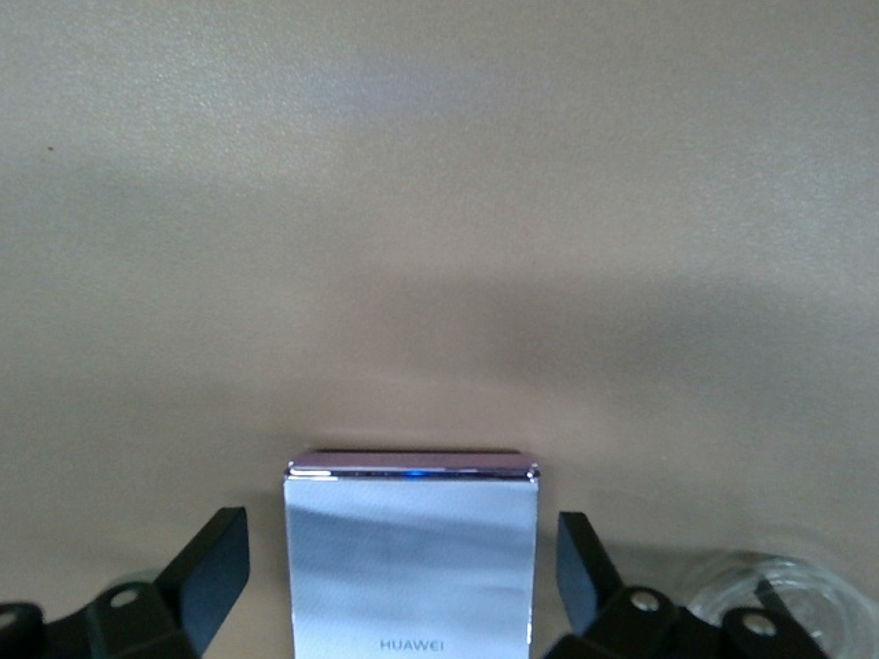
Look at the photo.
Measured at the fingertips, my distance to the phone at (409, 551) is 0.8cm.
